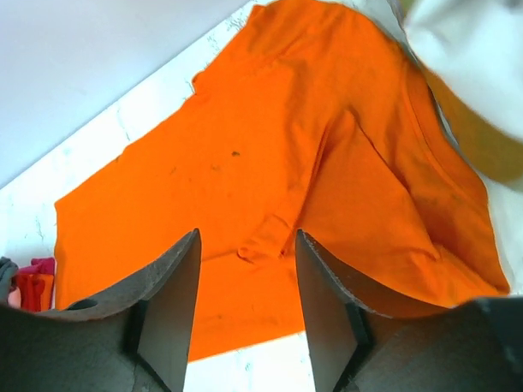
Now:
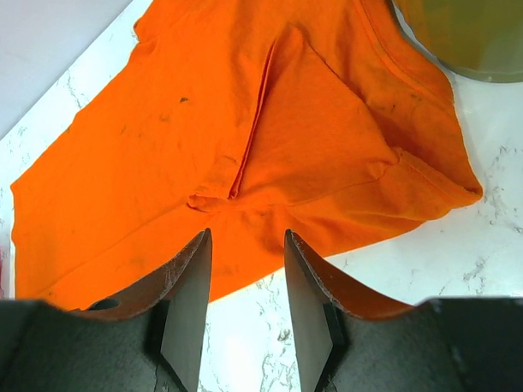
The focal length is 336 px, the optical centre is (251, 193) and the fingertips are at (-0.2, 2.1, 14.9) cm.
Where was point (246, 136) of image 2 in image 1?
[298, 202]
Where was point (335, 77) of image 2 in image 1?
[383, 163]
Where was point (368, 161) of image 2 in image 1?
[411, 248]
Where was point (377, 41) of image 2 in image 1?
[422, 138]
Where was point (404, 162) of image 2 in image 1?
[445, 260]
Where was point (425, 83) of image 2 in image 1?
[464, 186]
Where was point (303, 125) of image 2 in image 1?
[350, 200]
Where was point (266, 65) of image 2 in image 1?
[321, 141]
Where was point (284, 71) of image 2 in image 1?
[336, 148]
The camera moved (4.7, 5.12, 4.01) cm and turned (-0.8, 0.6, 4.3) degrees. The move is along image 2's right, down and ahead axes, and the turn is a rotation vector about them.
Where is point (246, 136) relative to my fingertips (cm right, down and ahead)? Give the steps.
In image 1: (298, 202)
Lens distortion: small
With the camera's turn undone = (298, 202) rotated by (0.8, -0.6, -4.3) degrees = (295, 194)
Disparity in y = 194 - 136 = 58 px
Pixels from centre = 194 - 193 = 1 px
Depth = (focal length × move down - pixels from centre × move ahead) / disparity = (336 × 5.12 - 1 × 4.01) / 58 = (1720.32 - 4.01) / 58 = 1716.31 / 58 = 29.6 cm
Right of the camera = (x - centre x) × depth / focal length = (246 - 251) × 29.6 / 336 = -0.4 cm
Down from the camera = (y - centre y) × depth / focal length = (136 - 193) × 29.6 / 336 = -5.0 cm
From the fingertips = (right, down, depth) - fingertips = (-0.4, -5.0, 29.6) - (-0.2, 2.1, 14.9) = (-0.2, -7.1, 14.7) cm
Would the fingertips close on that exact spot? no
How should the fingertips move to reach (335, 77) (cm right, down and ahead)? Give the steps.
In image 1: (383, 163)
Lens distortion: small
With the camera's turn undone = (383, 163) rotated by (0.8, -0.6, -4.3) degrees = (376, 149)
Disparity in y = 149 - 77 = 72 px
Pixels from centre = 149 - 193 = -44 px
Depth = (focal length × move down - pixels from centre × move ahead) / disparity = (336 × 5.12 - (-44) × 4.01) / 72 = (1720.32 - (-176.44)) / 72 = 1896.76 / 72 = 26.3 cm
Right of the camera = (x - centre x) × depth / focal length = (335 - 251) × 26.3 / 336 = 6.6 cm
Down from the camera = (y - centre y) × depth / focal length = (77 - 193) × 26.3 / 336 = -9.1 cm
From the fingertips = (right, down, depth) - fingertips = (6.6, -9.1, 26.3) - (-0.2, 2.1, 14.9) = (6.8, -11.2, 11.4) cm
Would the fingertips close on that exact spot? no
